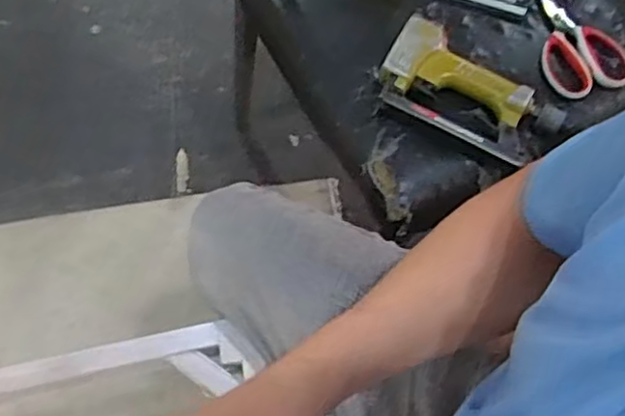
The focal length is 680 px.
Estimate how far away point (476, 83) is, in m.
0.734
